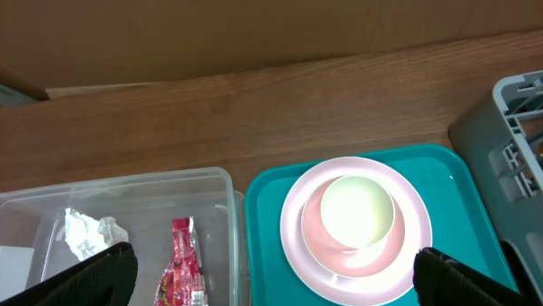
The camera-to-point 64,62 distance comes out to 52.3 cm.
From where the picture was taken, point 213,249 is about 39.9 cm away.
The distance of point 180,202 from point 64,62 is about 34.6 cm.
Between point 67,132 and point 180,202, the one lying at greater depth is point 67,132.
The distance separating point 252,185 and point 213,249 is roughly 10.1 cm.
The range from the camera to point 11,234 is 38.2 cm.
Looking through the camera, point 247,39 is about 46.0 cm away.
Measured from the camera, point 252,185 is 40.9 cm away.
